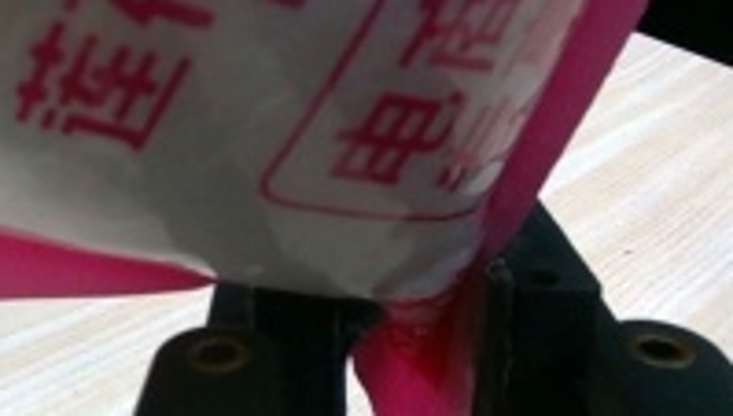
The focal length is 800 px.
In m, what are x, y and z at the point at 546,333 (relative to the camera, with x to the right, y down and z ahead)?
(0.017, 0.012, 0.077)

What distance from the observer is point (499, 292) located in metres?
0.078

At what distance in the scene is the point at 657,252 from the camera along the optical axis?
0.223m

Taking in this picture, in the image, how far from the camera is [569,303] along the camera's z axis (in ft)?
0.250

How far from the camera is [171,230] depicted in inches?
2.64

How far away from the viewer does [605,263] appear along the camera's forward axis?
217mm

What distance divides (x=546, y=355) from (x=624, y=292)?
5.52 inches

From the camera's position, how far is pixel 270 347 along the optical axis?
2.86 inches

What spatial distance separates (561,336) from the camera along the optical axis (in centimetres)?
7.7

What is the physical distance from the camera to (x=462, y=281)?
83 millimetres

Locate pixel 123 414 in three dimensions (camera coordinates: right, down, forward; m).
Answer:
(-0.050, 0.042, 0.163)

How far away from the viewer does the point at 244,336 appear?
0.074m

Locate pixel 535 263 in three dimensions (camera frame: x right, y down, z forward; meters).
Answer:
(0.017, 0.005, 0.080)

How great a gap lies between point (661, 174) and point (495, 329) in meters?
0.194
